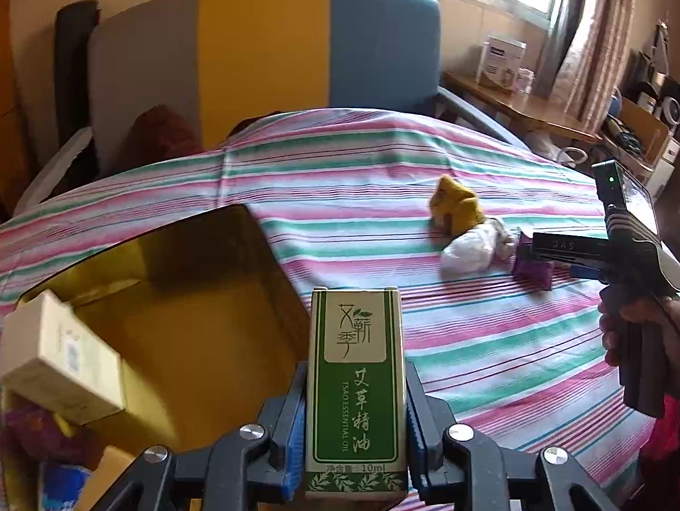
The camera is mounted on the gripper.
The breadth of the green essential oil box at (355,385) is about 1.2 inches.
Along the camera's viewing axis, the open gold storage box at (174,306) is 10.4 inches out.
